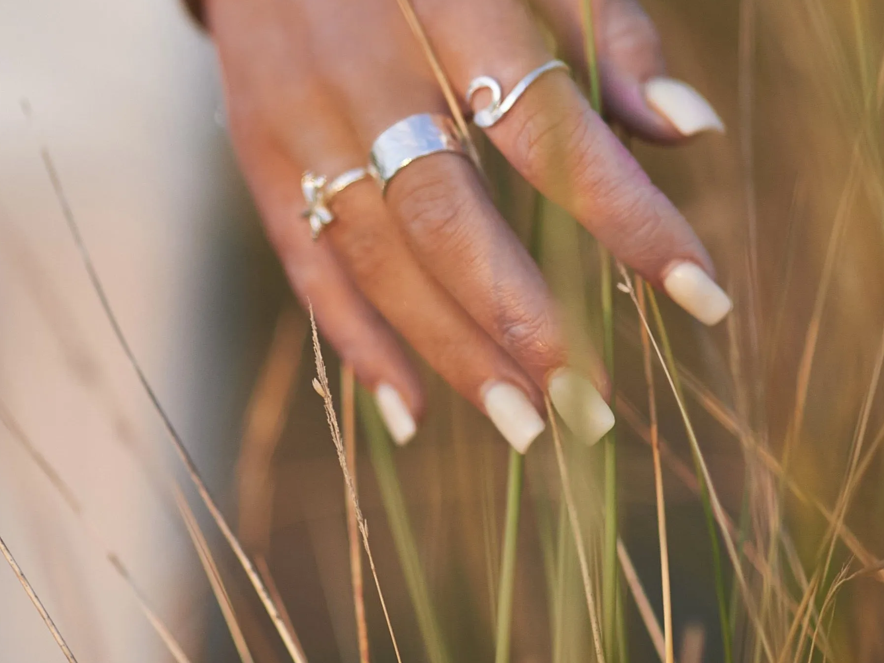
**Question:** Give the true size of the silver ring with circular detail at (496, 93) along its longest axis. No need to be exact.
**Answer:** 0.02 m

